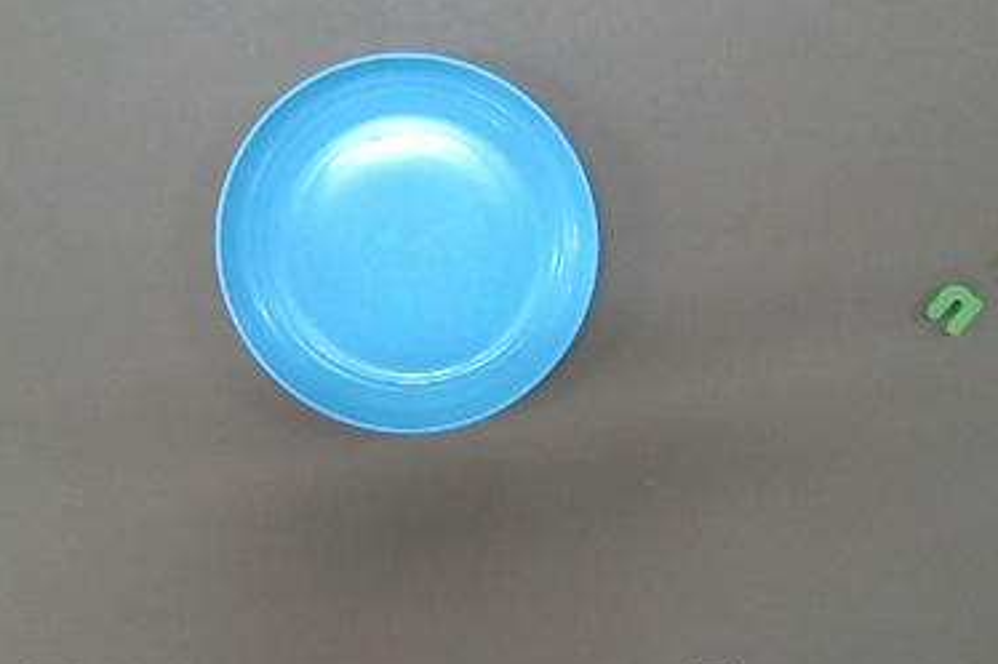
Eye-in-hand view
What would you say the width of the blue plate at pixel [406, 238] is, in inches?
I'd estimate 7.7 in.
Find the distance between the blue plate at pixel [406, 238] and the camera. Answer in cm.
Roughly 54.9 cm.
